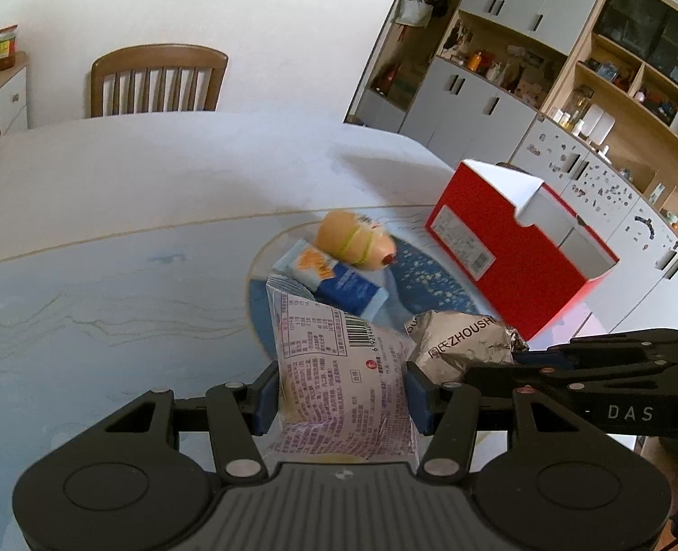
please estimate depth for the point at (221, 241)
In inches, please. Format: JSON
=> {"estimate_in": 11.8}
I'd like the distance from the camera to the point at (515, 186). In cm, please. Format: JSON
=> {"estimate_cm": 49.5}
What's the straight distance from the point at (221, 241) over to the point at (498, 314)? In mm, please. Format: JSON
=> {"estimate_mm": 314}
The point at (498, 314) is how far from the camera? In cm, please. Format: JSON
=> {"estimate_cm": 36.5}
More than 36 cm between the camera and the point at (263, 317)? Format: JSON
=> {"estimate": false}
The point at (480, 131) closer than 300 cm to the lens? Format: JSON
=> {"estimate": true}
